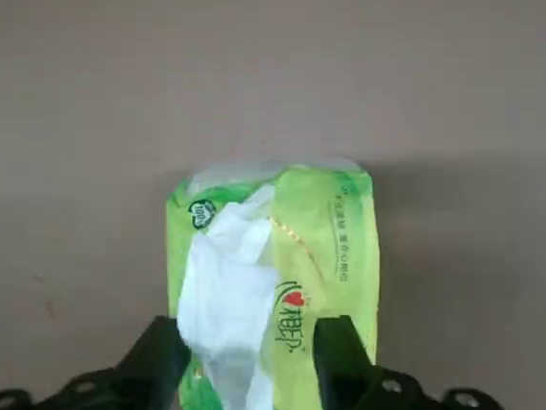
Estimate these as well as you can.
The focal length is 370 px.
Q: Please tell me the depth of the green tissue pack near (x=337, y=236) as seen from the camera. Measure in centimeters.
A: About 17.1 centimeters.
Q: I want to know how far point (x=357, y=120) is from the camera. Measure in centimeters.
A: The depth is 21.7 centimeters.
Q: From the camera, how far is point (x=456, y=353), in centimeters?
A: About 22.4 centimeters from the camera.
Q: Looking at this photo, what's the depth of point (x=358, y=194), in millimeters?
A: Its depth is about 173 millimeters.
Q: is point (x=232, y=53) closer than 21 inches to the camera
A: Yes
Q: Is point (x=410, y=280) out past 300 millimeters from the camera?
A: No
